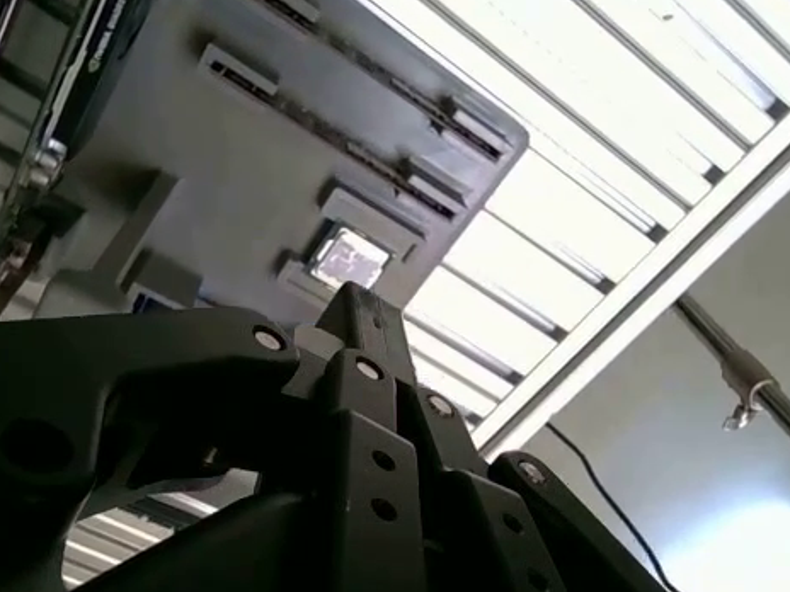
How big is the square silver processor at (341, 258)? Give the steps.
Physical span ~ 3.6 cm
Opposite edges: (320, 245), (377, 280)
Apparent span = sqrt((377 - 320)**2 + (280 - 245)**2) = 67 px
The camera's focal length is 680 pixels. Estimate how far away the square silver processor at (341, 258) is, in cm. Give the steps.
Depth = focal length * physical span / apparent span = 680 * 3.6 / 67 = 36.5 cm
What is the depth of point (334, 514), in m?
0.077
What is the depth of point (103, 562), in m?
0.512
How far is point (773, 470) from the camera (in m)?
1.514
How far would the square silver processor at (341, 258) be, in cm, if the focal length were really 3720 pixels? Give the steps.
Depth = focal length * physical span / apparent span = 3720 * 3.6 / 67 = 199.9 cm
